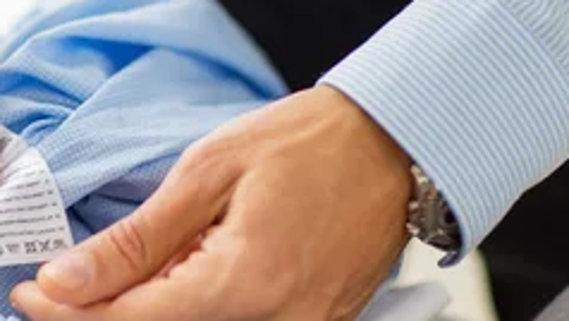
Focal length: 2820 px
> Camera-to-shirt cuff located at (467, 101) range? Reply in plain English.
The range from the camera to the shirt cuff located at (467, 101) is 107.8cm.
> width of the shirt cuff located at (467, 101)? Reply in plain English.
The shirt cuff located at (467, 101) measures 8.3cm across.
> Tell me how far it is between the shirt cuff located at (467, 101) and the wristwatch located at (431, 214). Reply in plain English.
The Euclidean distance from the shirt cuff located at (467, 101) to the wristwatch located at (431, 214) measures 4.6cm.
